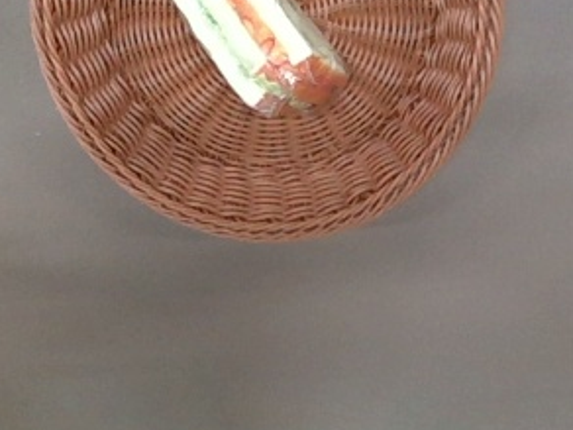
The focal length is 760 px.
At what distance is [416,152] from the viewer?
50.8cm

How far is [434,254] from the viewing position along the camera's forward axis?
0.585 metres

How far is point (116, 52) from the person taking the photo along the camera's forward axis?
0.528 metres

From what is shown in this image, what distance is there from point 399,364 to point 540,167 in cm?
19.4

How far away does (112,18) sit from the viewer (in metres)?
0.521

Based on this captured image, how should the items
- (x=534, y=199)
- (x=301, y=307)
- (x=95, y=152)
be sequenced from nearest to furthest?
(x=95, y=152) < (x=534, y=199) < (x=301, y=307)

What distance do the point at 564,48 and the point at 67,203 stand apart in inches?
14.91

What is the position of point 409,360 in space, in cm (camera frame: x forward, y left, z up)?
(61.8, -10.1, -11.9)

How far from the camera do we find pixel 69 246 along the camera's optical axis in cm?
59.2

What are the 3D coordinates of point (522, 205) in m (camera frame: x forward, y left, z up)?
(0.569, -0.179, 0.007)

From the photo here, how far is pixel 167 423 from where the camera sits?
0.645m

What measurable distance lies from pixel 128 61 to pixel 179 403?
28.5cm

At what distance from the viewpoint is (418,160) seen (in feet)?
1.654

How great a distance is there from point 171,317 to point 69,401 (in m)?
0.121

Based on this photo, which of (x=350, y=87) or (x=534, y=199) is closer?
(x=350, y=87)

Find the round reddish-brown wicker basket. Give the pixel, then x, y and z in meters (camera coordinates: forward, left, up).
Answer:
(413, 130), at (0.518, -0.087, 0.057)

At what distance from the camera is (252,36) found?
42.2cm

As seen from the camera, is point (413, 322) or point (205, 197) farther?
point (413, 322)

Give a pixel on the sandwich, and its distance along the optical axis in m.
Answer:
(246,8), 0.430 m
